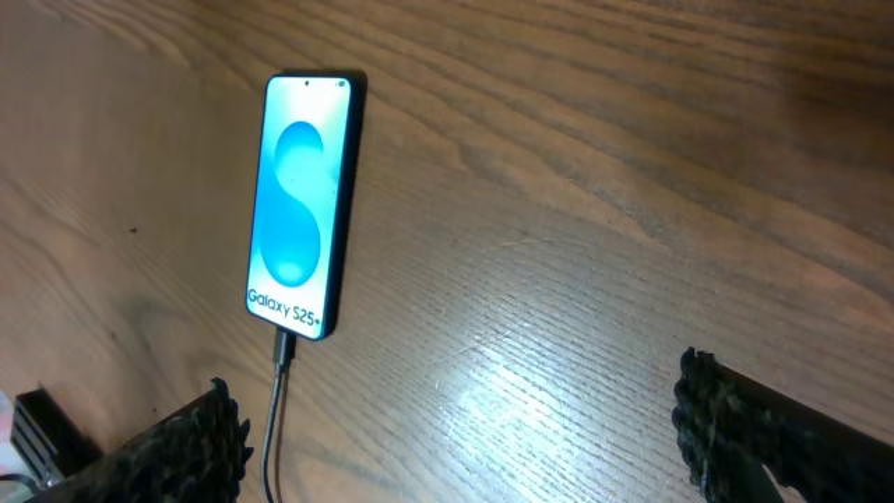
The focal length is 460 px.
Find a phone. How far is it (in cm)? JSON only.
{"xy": [314, 99], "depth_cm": 26.2}
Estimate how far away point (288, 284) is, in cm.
28.0
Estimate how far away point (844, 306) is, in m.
0.159
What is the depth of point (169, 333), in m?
0.363
